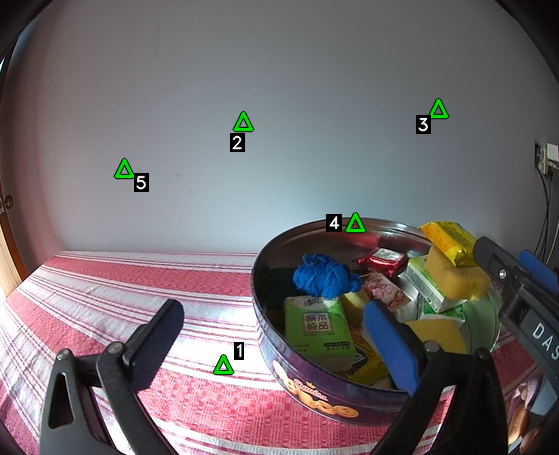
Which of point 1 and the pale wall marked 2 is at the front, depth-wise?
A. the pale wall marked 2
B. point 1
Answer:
B
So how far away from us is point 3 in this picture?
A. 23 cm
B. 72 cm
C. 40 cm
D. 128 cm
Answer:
A
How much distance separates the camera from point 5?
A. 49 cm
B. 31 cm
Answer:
B
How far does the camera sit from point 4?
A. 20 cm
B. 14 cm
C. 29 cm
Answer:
C
